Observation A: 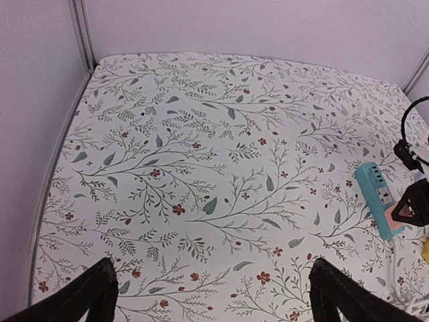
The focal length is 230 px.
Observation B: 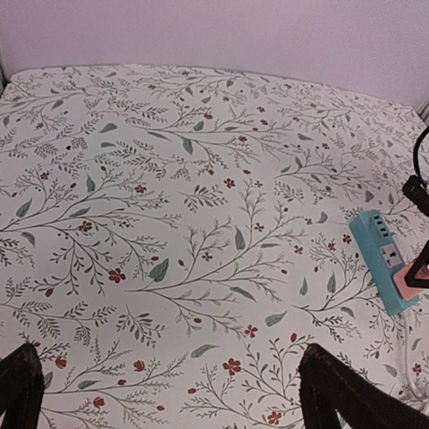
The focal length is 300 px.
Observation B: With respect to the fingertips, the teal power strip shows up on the right side of the frame.
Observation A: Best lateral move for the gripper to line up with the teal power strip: right.
